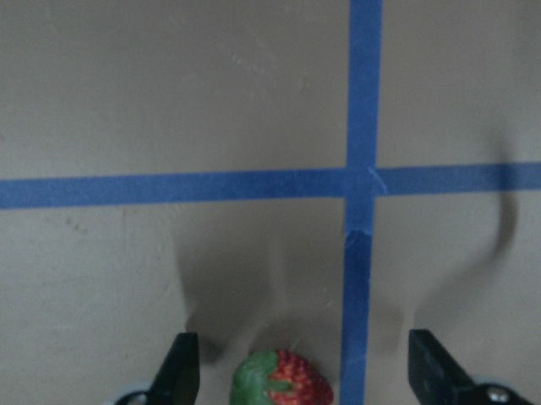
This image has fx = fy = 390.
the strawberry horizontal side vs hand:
left
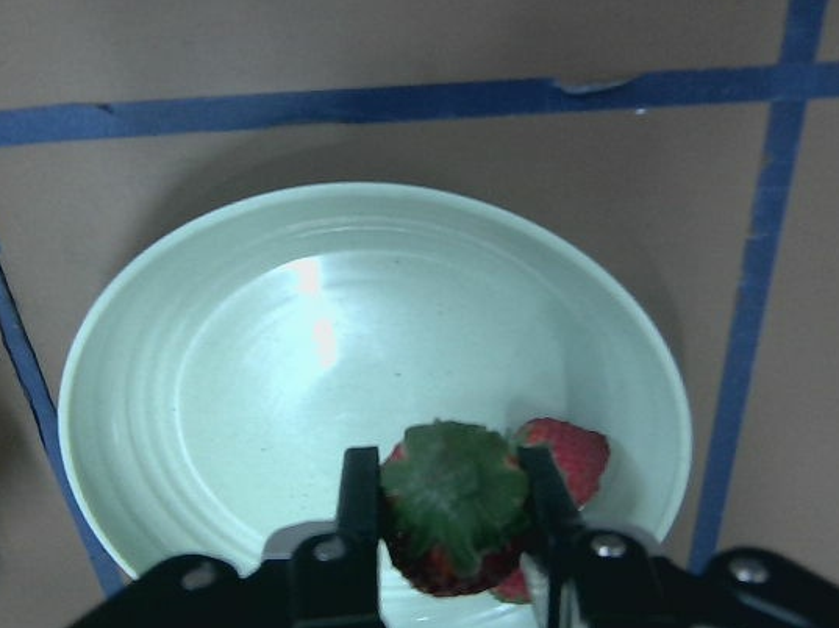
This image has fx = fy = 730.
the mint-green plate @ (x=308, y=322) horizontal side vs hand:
left
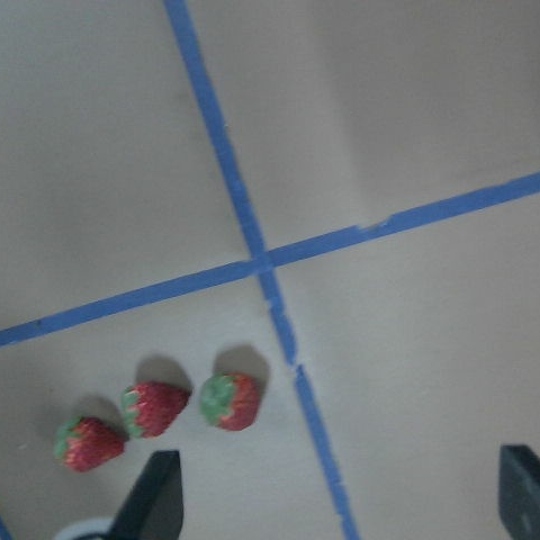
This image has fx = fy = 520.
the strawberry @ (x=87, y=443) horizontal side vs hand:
left
